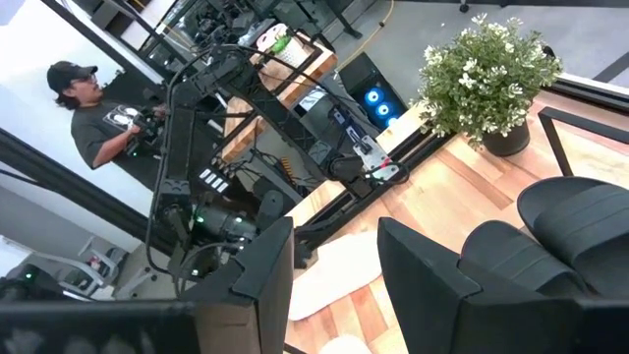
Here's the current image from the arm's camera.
Prompt: What distance is there between pixel (600, 228) and pixel (569, 75)? I need it in centimeters.
Response: 36.6 cm

Prompt: Estimate the distance between the camera and pixel (526, 228). I need it in centimeters.
Response: 40.0 cm

Prompt: need distance pixel (354, 16) to pixel (445, 38)
I need it in centimeters.
Response: 229.4 cm

Prompt: In the actual world, pixel (526, 228) is how far from pixel (185, 270)? I need it in centimeters.
Response: 48.8 cm

Prompt: Say the depth of pixel (600, 228). I need it in centimeters.
Response: 28.7 cm

Prompt: Give me the depth of pixel (185, 270). I need it in centimeters.
Response: 50.0 cm

